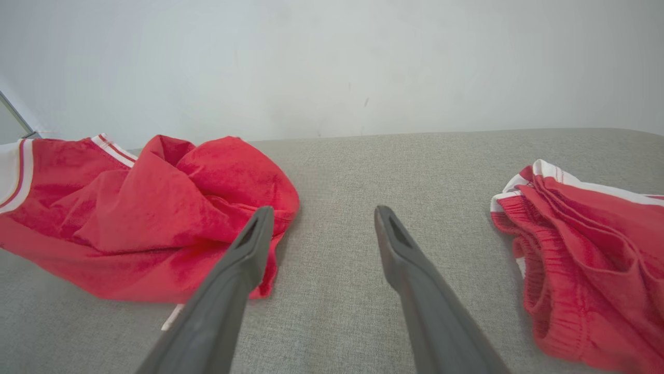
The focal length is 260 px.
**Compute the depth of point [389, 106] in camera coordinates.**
51.4 cm

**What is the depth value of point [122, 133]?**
71.7 cm

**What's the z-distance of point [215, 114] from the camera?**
61.2 cm

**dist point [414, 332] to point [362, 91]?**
49.8 cm

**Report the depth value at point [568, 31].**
38.1 cm

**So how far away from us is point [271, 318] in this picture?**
17.4 cm

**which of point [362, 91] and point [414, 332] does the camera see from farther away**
Point [362, 91]

